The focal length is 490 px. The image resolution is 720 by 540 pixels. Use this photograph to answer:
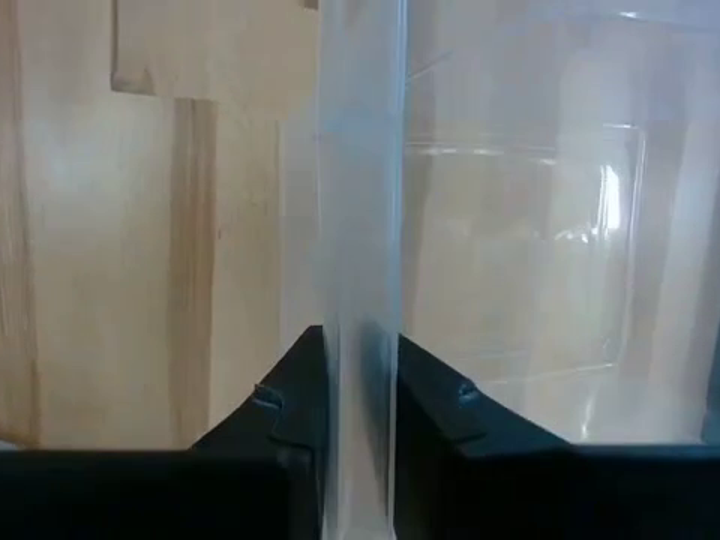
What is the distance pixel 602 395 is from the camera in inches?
12.26

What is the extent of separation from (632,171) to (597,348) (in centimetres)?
10.4

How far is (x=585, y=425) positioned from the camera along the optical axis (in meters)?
0.310

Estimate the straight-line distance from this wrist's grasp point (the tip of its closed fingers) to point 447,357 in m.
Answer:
0.168

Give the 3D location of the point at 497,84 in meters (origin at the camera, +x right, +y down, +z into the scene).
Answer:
(0.068, -0.093, 0.251)

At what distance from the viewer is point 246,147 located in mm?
210

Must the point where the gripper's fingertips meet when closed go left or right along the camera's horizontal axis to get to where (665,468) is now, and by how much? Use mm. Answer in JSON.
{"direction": "right", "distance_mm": 24}

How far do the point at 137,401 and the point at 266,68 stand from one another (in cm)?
15.8

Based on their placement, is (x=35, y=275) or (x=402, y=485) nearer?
(x=402, y=485)

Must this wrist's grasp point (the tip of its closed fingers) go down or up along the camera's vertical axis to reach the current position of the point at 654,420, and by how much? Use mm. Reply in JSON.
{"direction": "down", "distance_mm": 78}

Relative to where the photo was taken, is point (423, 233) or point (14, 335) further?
point (423, 233)

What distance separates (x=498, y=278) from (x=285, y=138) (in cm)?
13.6

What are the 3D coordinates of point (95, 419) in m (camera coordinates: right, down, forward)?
(-0.117, 0.066, 0.204)

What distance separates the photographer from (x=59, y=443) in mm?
199

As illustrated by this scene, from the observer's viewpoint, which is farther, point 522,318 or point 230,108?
point 522,318

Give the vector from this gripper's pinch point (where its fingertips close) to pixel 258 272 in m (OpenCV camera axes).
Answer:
(-0.045, -0.017, 0.111)

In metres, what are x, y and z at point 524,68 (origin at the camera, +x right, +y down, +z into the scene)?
(0.082, -0.102, 0.255)

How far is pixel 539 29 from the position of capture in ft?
0.835

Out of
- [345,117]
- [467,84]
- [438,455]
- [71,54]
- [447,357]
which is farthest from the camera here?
[447,357]

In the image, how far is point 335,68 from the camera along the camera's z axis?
219mm

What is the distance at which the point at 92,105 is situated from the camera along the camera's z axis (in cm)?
18.5

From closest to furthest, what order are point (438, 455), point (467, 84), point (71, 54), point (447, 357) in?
point (438, 455) < point (71, 54) < point (467, 84) < point (447, 357)

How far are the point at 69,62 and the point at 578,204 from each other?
0.850ft

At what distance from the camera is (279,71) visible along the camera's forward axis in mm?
210

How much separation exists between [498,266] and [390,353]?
0.195m

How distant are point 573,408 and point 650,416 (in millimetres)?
63

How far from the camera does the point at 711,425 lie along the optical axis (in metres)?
0.345
